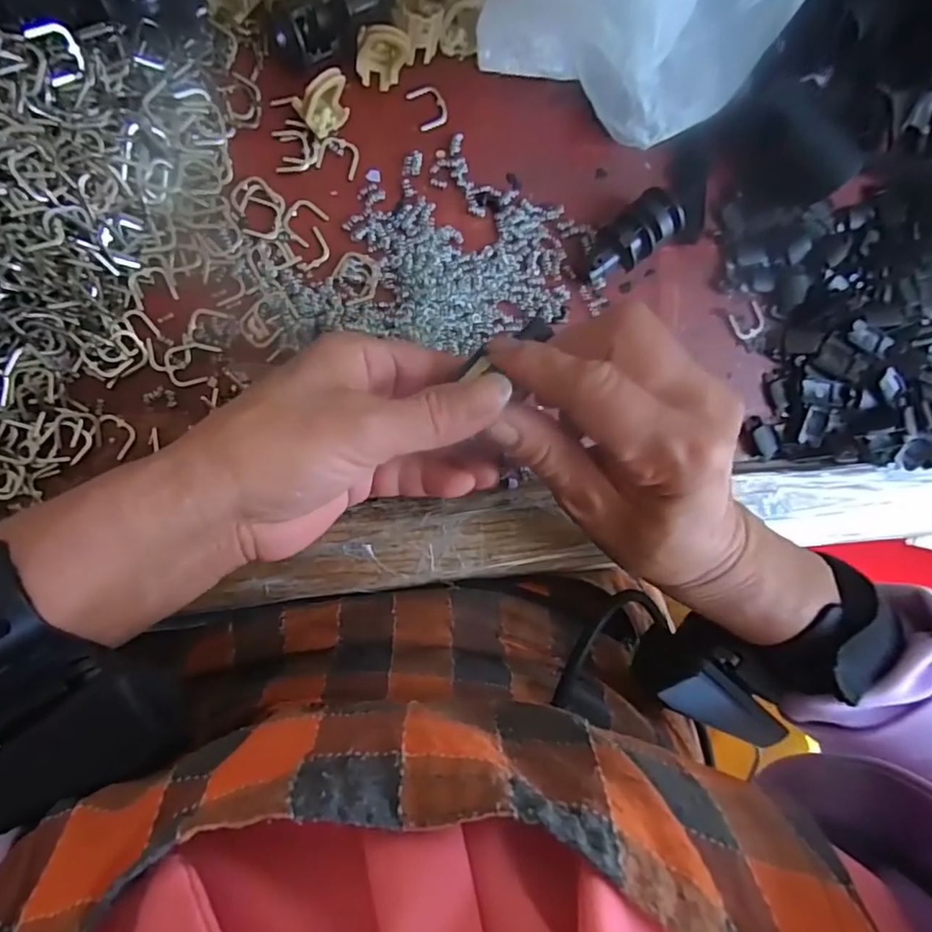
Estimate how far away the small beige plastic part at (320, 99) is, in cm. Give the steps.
Edge pixels: (299, 118), (345, 77)
Physical size: about 2.8 cm
Apparent size = sqrt((345 - 299)^2 + (118 - 77)^2) = 62 px
Focal length: about 560 px
Distance = focal length * physical size / apparent size = 560 * 2.8 / 62 = 25.3 cm
